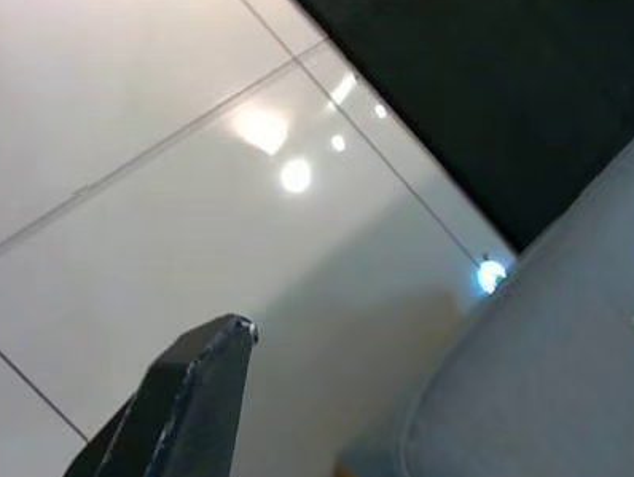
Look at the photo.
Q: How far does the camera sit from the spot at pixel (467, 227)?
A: It's roughly 106.1cm from the lens.
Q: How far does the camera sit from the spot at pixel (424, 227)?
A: It's roughly 102.6cm from the lens.
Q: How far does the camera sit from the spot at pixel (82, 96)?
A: It's roughly 89.0cm from the lens.
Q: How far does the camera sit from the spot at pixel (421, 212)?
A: It's roughly 103.4cm from the lens.
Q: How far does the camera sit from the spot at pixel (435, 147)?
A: It's roughly 107.7cm from the lens.
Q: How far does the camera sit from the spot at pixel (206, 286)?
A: It's roughly 85.2cm from the lens.
